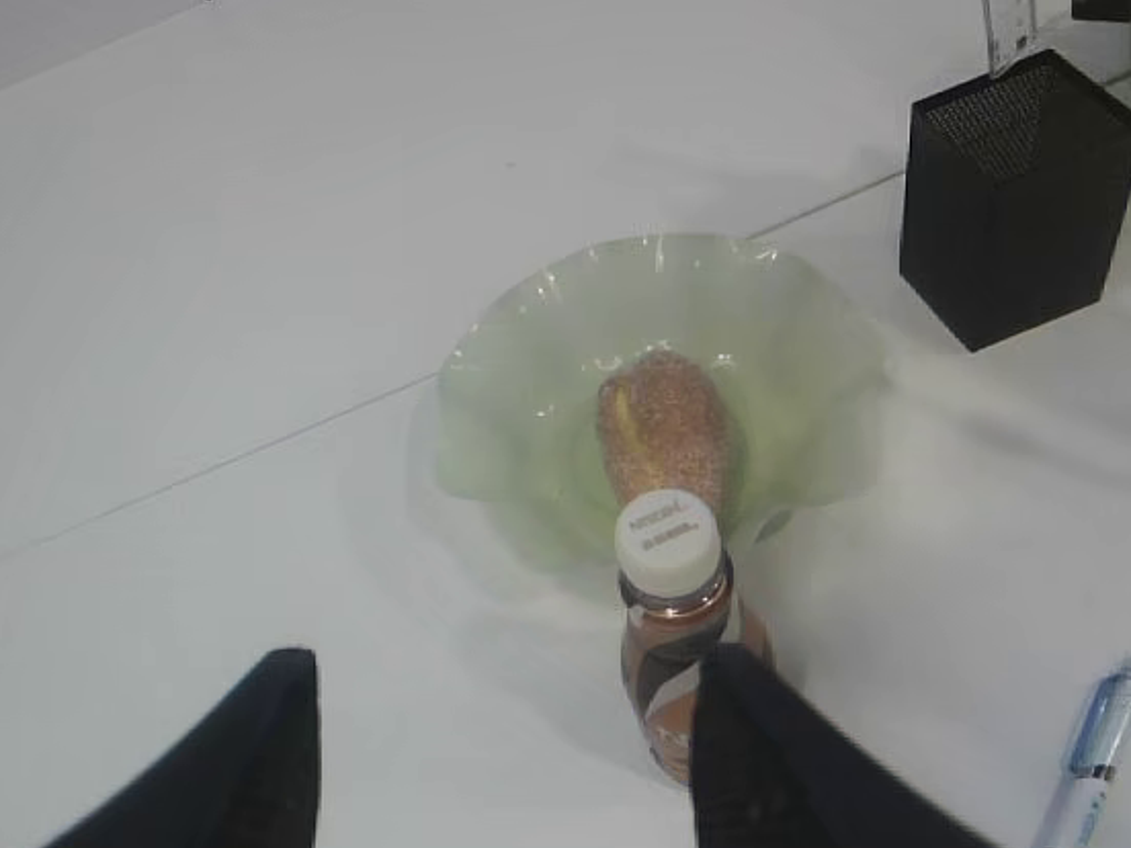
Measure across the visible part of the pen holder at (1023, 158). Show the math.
Physical size ≈ 13.1 cm
Opposite edges: (1008, 335), (1032, 58)
Size in the image = √((1032 − 1008)² + (335 − 58)²) = 278 px
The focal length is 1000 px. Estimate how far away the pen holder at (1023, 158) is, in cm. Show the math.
Distance = focal length × physical size ÷ size in the image = 1000 × 13.1 ÷ 278 = 47.1 cm
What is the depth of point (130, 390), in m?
0.677
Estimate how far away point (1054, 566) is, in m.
0.438
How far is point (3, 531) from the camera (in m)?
0.629
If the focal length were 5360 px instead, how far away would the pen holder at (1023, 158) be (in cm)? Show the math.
Distance = focal length × physical size ÷ size in the image = 5360 × 13.1 ÷ 278 = 252.6 cm
